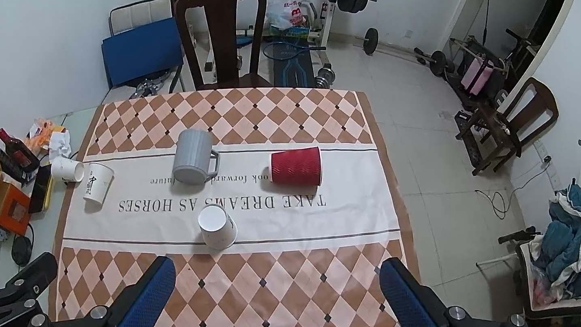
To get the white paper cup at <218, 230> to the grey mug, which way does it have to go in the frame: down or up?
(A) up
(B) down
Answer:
A
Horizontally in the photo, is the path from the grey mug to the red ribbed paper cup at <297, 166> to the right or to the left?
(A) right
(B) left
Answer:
A
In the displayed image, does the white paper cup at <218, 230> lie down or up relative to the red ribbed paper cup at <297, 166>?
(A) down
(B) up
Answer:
A
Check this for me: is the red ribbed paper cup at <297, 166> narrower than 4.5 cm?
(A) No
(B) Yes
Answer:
A
